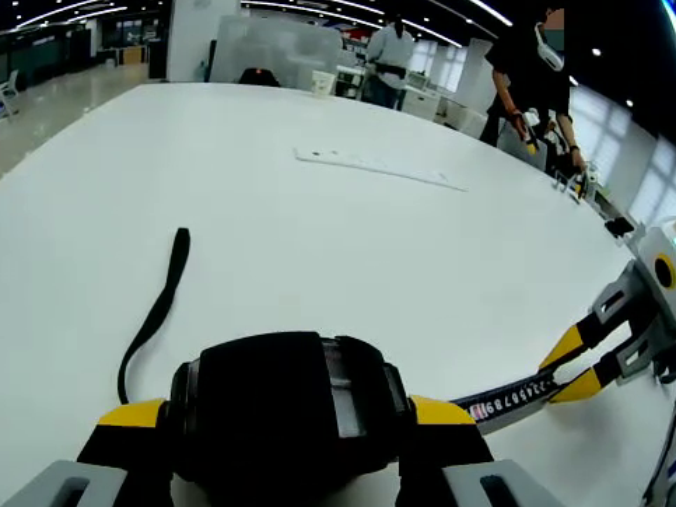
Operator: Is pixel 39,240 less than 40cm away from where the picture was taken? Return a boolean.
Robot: true
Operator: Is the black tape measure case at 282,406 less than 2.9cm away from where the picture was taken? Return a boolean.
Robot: false
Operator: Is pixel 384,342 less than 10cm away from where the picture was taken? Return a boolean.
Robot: false
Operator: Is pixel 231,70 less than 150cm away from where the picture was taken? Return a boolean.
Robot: true
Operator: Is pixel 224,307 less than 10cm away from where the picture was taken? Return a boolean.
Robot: false
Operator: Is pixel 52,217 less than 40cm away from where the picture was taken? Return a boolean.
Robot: true
